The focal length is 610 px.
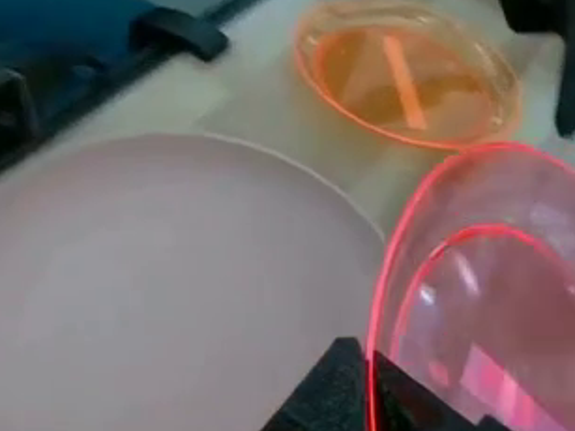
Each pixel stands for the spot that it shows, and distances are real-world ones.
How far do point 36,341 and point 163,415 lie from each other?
5.8cm

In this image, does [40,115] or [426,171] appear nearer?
[40,115]

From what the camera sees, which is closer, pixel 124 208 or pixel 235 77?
pixel 124 208

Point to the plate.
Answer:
(547, 356)

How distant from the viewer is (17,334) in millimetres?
235

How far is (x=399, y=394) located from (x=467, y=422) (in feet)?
0.038

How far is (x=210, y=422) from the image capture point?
0.752ft

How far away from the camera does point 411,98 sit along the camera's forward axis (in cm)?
39.6

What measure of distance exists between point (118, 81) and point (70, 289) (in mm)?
145

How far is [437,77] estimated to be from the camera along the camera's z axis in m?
0.417

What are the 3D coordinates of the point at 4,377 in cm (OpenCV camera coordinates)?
(-10.5, 6.0, 22.2)

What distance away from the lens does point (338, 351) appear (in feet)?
0.328

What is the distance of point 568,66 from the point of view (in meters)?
0.210

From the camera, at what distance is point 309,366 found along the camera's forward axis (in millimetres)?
254

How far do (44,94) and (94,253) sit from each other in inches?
3.46

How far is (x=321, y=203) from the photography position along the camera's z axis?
0.305 meters

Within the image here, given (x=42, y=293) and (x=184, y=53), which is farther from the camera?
(x=184, y=53)

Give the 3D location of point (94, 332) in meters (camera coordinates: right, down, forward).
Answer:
(-0.078, 0.048, 0.245)
